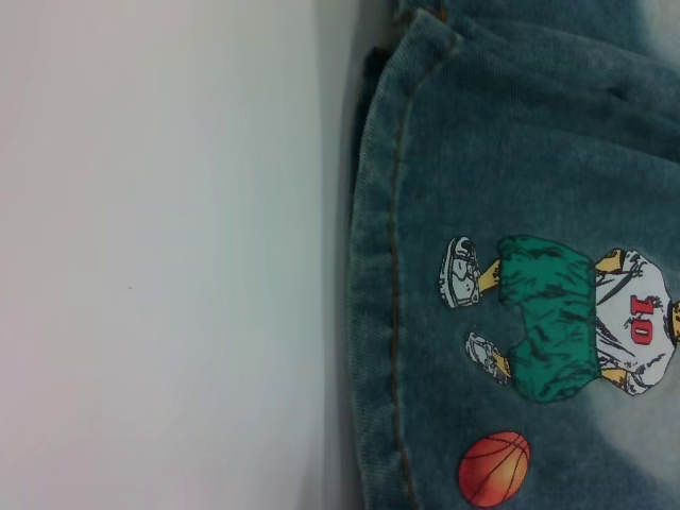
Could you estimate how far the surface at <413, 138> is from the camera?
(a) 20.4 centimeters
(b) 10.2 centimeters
a
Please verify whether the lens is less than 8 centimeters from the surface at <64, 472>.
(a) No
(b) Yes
a
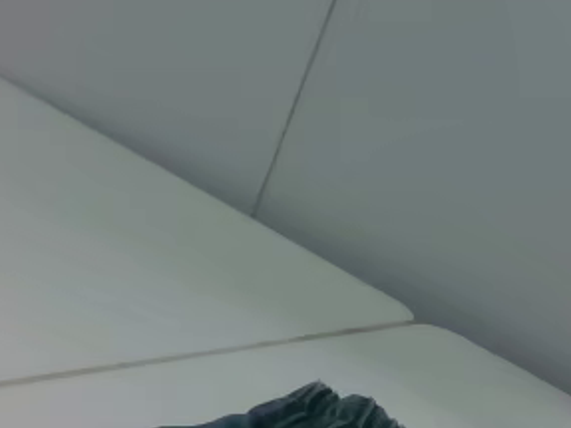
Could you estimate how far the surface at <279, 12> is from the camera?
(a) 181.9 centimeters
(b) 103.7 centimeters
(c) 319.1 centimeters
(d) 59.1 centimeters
b
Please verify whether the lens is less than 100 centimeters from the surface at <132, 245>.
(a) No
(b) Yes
b
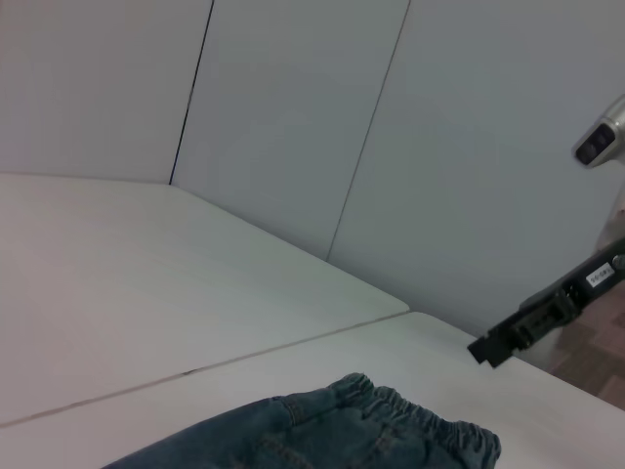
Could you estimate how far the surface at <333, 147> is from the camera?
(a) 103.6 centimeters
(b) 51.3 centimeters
a
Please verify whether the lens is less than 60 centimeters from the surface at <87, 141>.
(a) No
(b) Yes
a
